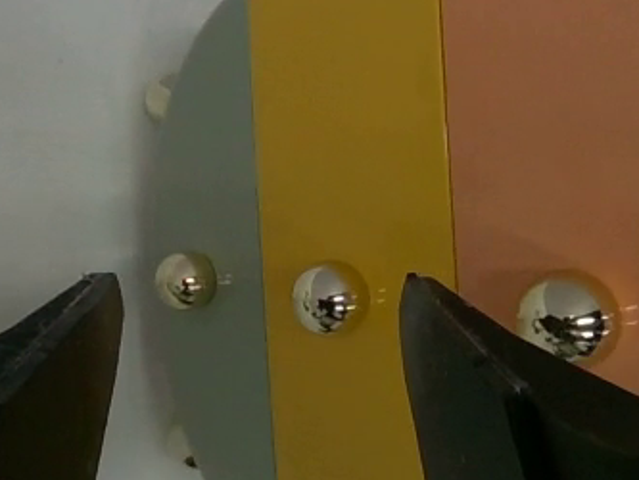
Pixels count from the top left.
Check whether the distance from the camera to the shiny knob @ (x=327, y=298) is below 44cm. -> yes
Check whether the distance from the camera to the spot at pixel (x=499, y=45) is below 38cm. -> yes
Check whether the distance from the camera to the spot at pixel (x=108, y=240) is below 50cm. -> yes
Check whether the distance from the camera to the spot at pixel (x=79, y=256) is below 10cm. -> no
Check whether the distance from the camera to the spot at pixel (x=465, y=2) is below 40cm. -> yes
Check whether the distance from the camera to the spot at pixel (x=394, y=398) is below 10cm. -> no
